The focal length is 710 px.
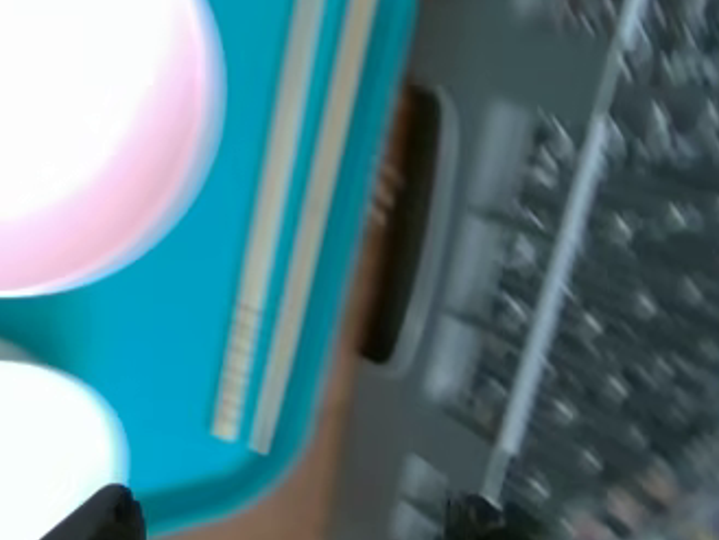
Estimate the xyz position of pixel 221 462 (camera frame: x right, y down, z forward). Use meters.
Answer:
(-0.072, 0.099, 0.362)

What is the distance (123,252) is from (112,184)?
0.030m

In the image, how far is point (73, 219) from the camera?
0.235 m

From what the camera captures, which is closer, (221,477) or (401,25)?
(401,25)

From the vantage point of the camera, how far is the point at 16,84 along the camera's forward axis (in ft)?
0.741

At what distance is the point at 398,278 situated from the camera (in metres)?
0.381

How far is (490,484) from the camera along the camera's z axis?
13.78 inches

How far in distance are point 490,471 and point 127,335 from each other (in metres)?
0.183

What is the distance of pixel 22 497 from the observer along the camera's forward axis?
0.259 m

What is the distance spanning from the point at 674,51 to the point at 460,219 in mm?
216

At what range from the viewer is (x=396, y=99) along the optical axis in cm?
34.4

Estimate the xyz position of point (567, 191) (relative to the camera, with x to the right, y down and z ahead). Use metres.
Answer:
(0.084, -0.032, 0.299)

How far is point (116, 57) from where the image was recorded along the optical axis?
23.6cm

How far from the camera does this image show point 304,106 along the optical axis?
0.307 metres

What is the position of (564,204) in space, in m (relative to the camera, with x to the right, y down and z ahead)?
(0.083, -0.027, 0.300)

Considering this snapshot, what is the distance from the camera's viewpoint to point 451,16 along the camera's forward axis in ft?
1.053

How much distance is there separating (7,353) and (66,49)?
10.5 centimetres

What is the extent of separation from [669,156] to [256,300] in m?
0.312

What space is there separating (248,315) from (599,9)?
0.196 metres

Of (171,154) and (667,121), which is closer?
(171,154)

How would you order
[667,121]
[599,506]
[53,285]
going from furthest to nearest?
[599,506]
[667,121]
[53,285]

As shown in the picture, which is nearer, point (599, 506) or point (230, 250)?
point (230, 250)

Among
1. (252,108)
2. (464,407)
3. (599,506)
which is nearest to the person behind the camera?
(252,108)
